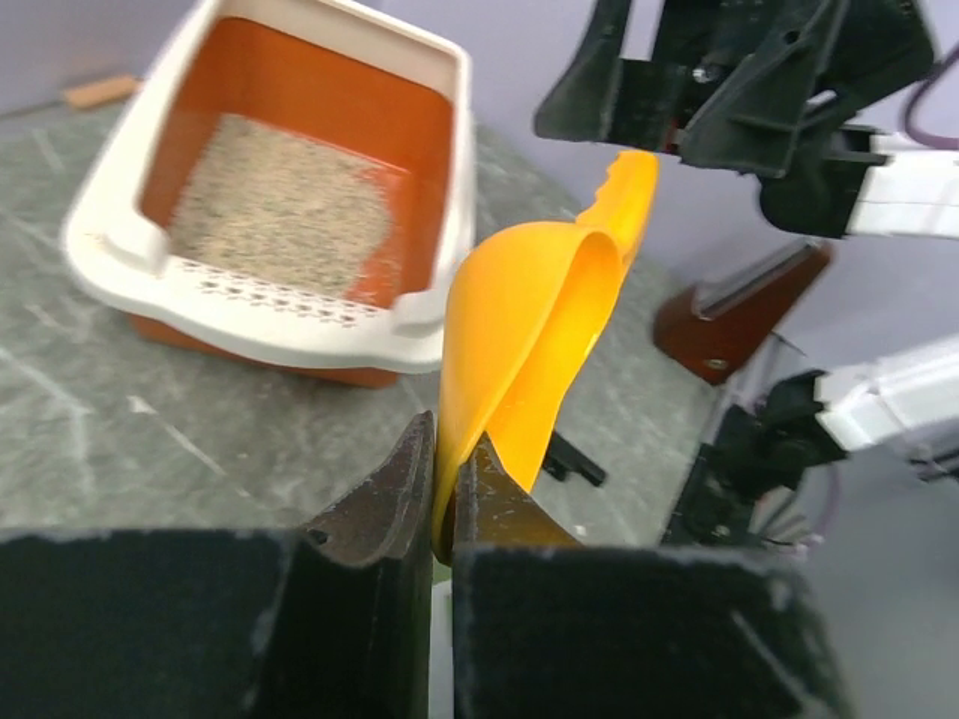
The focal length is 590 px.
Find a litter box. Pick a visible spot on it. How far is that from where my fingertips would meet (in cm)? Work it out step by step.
Where the fingertips would meet: pixel (454, 433), depth ≈ 14.9 cm
Litter box: pixel (271, 210), depth ≈ 57.1 cm
Forward = object depth - fingertip depth = 57.1 - 14.9 = 42.2 cm
Right of the fingertips ≈ -19.5 cm
Down from the fingertips ≈ -16.7 cm
Total distance = sqrt(forward^2 + right^2 + down^2) = sqrt(42.2^2 + (-19.5)^2 + (-16.7)^2) = 49.4 cm
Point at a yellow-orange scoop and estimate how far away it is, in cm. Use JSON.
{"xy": [534, 292], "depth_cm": 14.4}
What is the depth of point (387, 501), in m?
0.09
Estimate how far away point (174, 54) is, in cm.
43.1
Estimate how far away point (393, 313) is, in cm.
44.4
